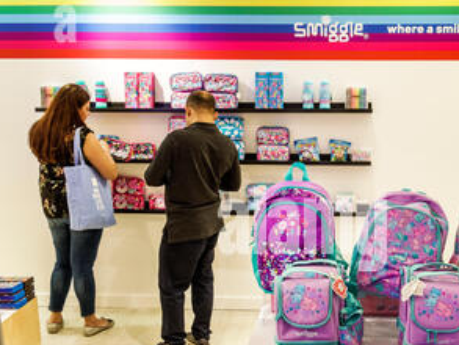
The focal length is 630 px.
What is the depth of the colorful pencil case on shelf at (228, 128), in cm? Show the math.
Opposite edges: (215, 123), (244, 123)
Real span ≈ 22.5 cm
Apparent span = 244 - 215 = 29 px
Depth = focal length × real span / apparent span = 630 × 22.5 / 29 = 488.8 cm
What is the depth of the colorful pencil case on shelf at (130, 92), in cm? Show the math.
Opposite edges: (131, 72), (131, 108)
Real span ≈ 27.9 cm
Apparent span = 108 - 72 = 36 px
Depth = focal length × real span / apparent span = 630 × 27.9 / 36 = 488.2 cm
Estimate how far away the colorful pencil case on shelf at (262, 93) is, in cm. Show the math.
Opposite edges: (261, 72), (261, 109)
Real span ≈ 28.1 cm
Apparent span = 109 - 72 = 37 px
Depth = focal length × real span / apparent span = 630 × 28.1 / 37 = 478.5 cm
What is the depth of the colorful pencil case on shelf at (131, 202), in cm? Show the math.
Opposite edges: (113, 202), (145, 202)
Real span ≈ 25.3 cm
Apparent span = 145 - 113 = 32 px
Depth = focal length × real span / apparent span = 630 × 25.3 / 32 = 498.1 cm
